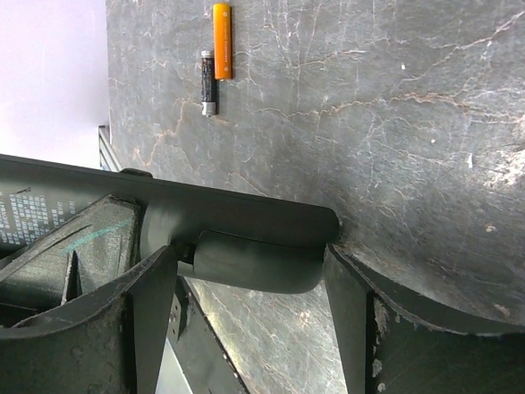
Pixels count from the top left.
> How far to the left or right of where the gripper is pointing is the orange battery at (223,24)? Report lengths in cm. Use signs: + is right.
-1.5
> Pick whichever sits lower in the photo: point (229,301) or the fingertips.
point (229,301)
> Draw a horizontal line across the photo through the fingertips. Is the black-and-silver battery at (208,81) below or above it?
above
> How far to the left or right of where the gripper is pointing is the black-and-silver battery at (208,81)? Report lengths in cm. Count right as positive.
-2.6
